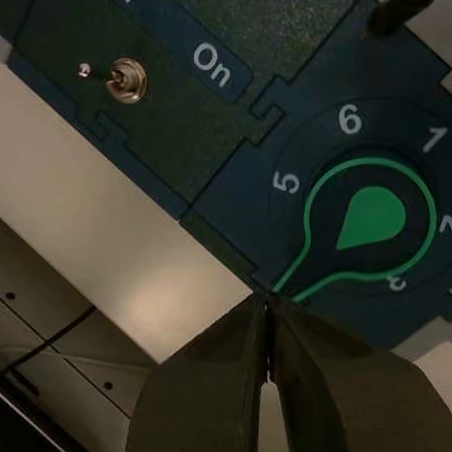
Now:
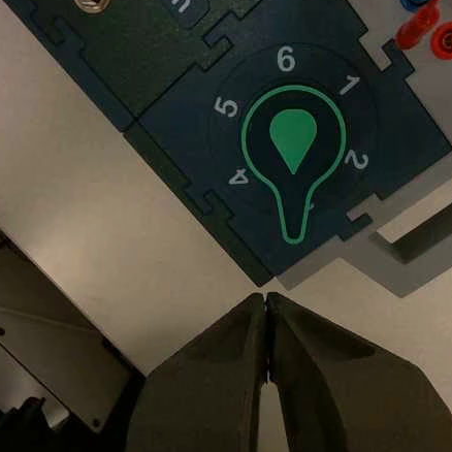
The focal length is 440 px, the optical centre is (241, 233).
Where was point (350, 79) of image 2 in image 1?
[434, 132]
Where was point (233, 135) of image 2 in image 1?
[297, 214]
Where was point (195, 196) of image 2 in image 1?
[264, 282]
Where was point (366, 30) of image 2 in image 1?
[450, 70]
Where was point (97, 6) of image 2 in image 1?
[135, 95]
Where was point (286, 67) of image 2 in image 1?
[351, 129]
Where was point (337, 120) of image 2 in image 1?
[423, 192]
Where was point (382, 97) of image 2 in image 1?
out of view
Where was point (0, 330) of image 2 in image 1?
[107, 385]
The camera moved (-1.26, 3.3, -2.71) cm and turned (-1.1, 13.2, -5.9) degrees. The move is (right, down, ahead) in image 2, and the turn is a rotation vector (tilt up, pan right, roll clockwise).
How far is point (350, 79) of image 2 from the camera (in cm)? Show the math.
Same point in image 1: (434, 132)
Lens distortion: small
Without the rotation = (434, 132) rotated by (1.1, -13.2, 5.9) degrees = (332, 145)
Disparity in y = 145 - 79 = 66 px
Pixels from centre = 145 - 233 = -88 px
Depth = (focal length · move down - pixels from centre · move ahead) / disparity = (440 · 3.3 - (-88) · (-2.71)) / 66 = (1452 - 238.48) / 66 = 1213.52 / 66 = 18.4 cm
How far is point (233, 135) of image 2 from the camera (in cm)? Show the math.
Same point in image 1: (297, 214)
Lens distortion: small
Without the rotation = (297, 214) rotated by (1.1, -13.2, 5.9) degrees = (197, 206)
Disparity in y = 206 - 135 = 71 px
Pixels from centre = 206 - 233 = -27 px
Depth = (focal length · move down - pixels from centre · move ahead) / disparity = (440 · 3.3 - (-27) · (-2.71)) / 71 = (1452 - 73.17) / 71 = 1378.83 / 71 = 19.4 cm
